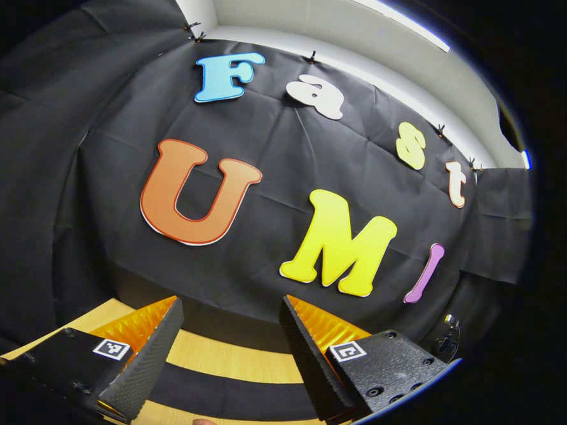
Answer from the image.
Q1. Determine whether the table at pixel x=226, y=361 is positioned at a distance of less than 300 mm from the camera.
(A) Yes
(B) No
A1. (B)

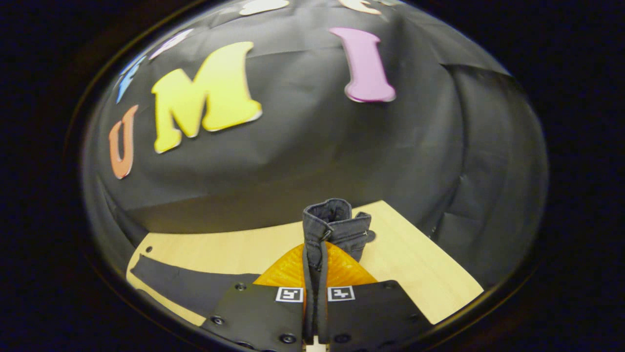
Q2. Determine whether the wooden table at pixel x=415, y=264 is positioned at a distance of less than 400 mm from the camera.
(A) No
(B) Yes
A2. (B)

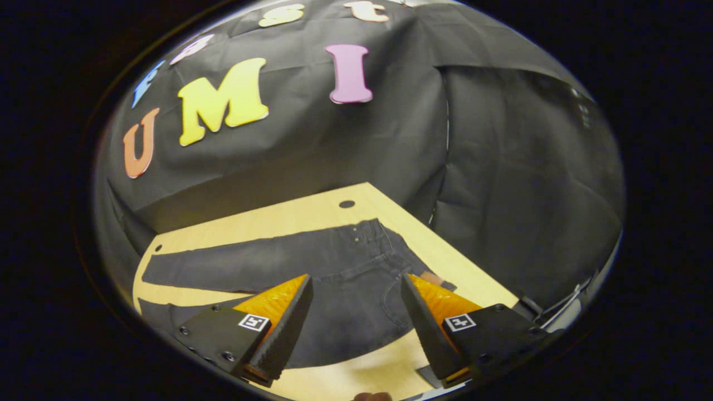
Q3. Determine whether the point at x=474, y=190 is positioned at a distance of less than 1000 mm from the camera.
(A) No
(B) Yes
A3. (B)

